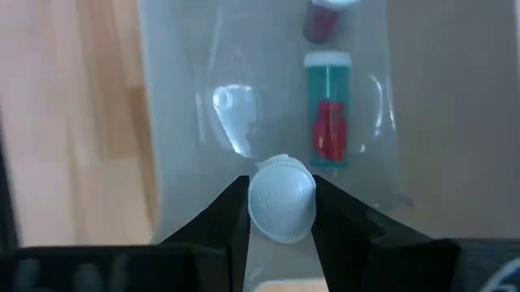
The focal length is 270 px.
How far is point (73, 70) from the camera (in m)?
0.176
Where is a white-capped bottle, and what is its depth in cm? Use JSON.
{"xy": [281, 199], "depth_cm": 8.9}
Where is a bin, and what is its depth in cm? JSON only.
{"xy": [182, 130], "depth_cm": 14.0}
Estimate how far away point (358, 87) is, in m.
0.159
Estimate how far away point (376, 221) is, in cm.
6.8
